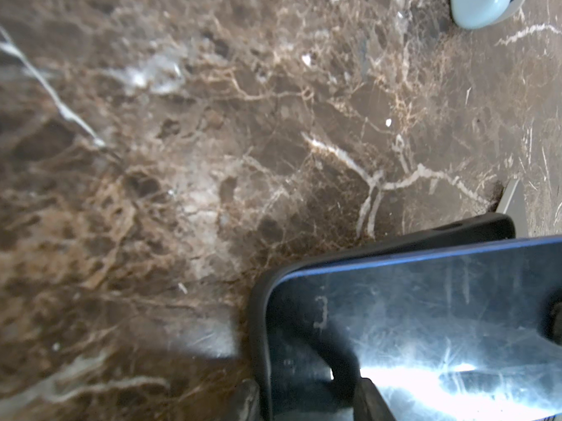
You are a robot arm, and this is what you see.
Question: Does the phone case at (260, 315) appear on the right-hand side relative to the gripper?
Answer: no

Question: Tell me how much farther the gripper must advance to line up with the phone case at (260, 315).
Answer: about 6 millimetres

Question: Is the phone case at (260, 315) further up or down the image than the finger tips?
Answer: up

